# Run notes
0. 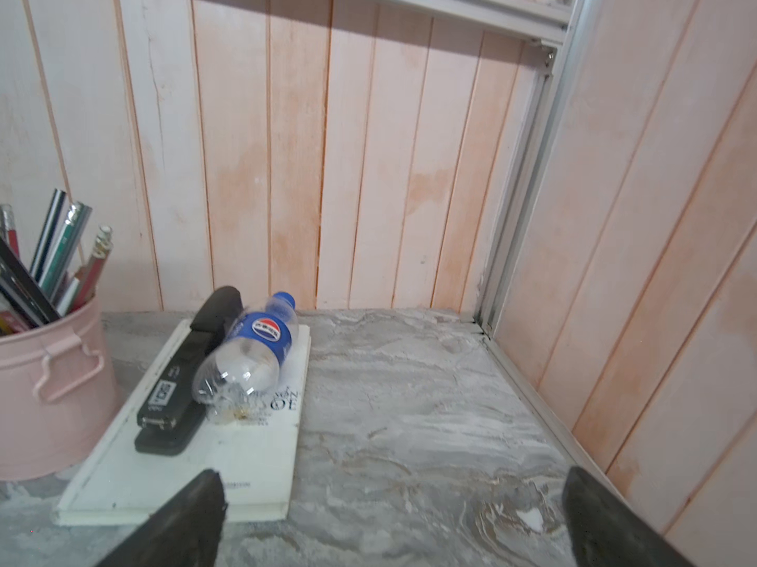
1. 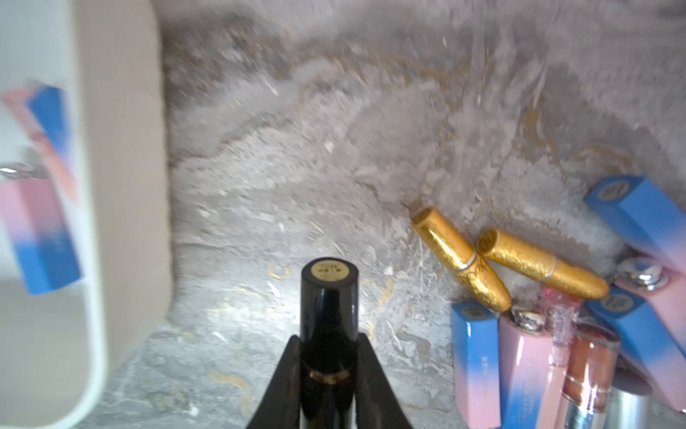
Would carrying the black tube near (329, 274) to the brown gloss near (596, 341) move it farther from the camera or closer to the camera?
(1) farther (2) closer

(1) farther

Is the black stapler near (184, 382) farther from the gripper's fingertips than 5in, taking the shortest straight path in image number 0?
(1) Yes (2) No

(1) Yes

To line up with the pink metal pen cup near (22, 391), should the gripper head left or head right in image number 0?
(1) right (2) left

(2) left

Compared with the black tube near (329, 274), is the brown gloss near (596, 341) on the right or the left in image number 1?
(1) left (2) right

(2) right

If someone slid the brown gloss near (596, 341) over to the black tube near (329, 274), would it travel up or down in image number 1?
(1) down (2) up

(2) up

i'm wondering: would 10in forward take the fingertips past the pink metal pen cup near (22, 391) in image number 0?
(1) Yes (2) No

(1) Yes

